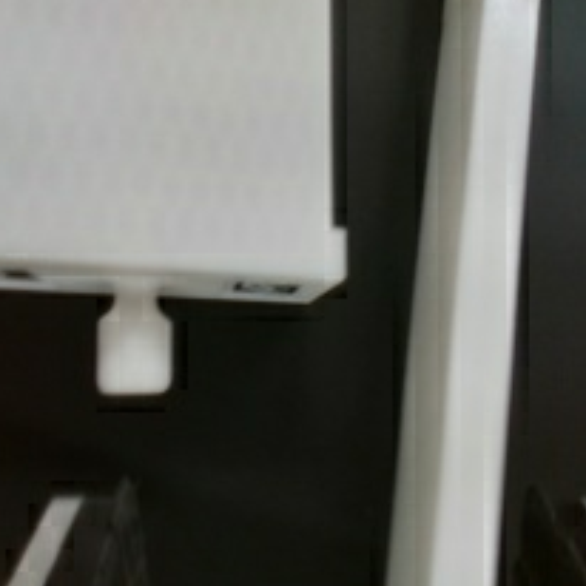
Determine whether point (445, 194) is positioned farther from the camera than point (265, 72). yes
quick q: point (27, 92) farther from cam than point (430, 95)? no
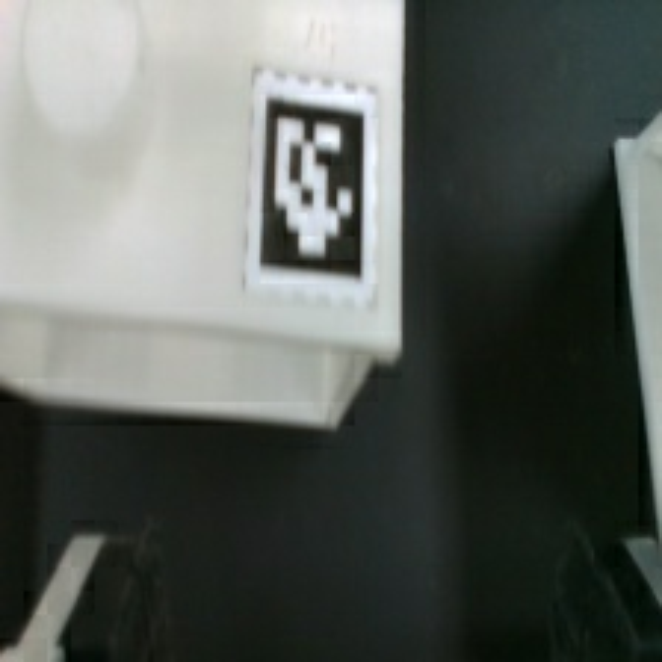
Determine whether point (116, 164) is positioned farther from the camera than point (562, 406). no
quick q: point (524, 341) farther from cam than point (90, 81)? yes
